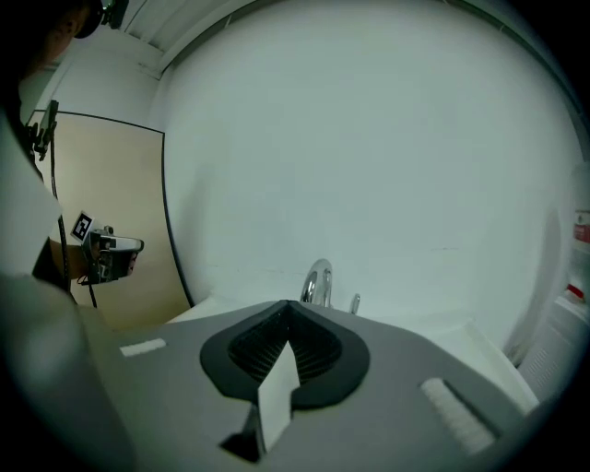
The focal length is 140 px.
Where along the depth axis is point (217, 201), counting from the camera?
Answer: 52.7 cm
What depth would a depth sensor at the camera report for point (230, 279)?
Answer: 55.2 cm
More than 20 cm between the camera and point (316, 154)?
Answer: yes
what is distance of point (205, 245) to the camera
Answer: 58.3 cm
